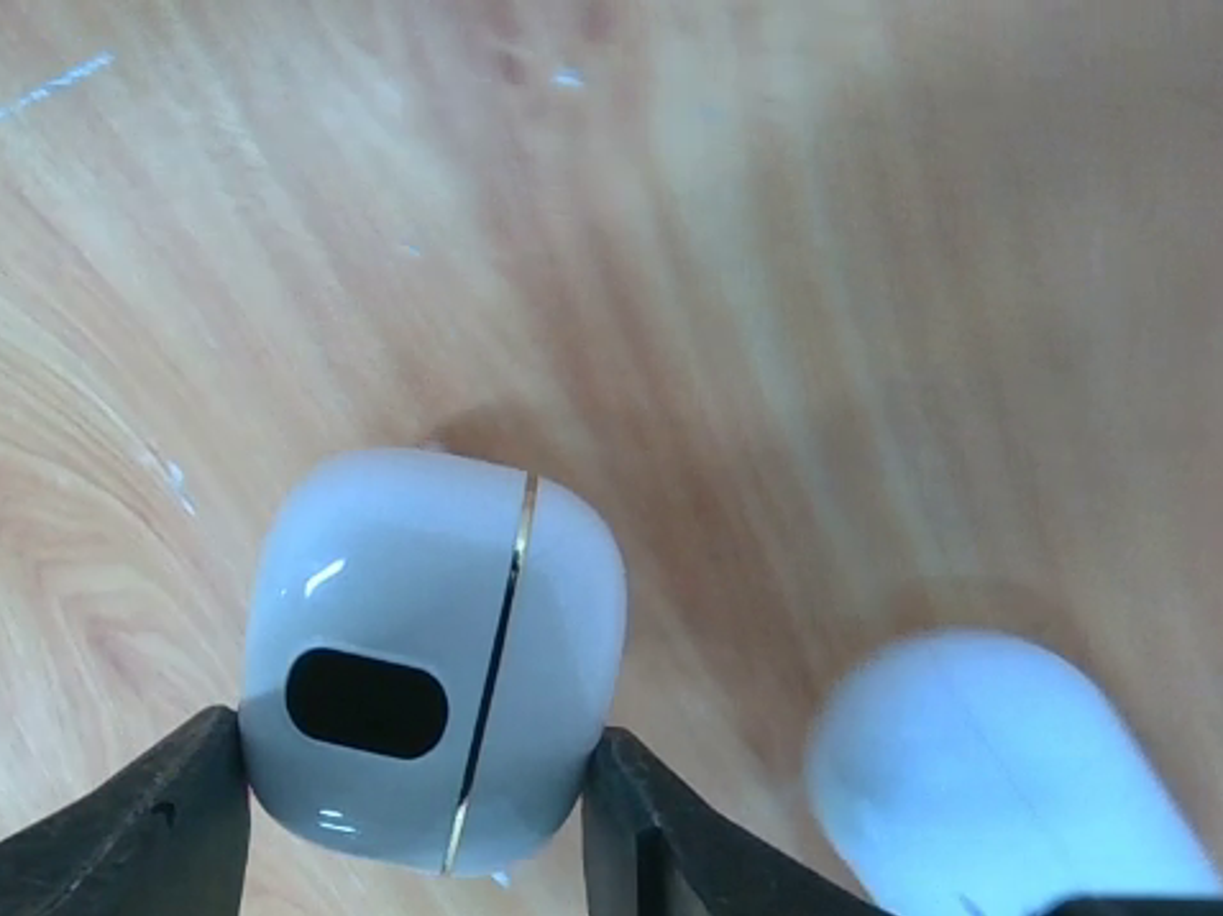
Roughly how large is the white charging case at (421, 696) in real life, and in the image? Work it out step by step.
Real size ≈ 4.8 cm
Endpoints: (384, 861), (474, 462)
Apparent size = √((474 − 384)² + (861 − 462)²) = 409 px
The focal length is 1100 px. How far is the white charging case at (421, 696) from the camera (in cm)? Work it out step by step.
Depth = focal length × real size ÷ apparent size = 1100 × 4.8 ÷ 409 = 12.9 cm
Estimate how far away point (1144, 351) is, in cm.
13.4
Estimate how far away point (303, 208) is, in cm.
14.5
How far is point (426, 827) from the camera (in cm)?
12.7
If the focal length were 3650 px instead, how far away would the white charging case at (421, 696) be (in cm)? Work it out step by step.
Depth = focal length × real size ÷ apparent size = 3650 × 4.8 ÷ 409 = 42.8 cm
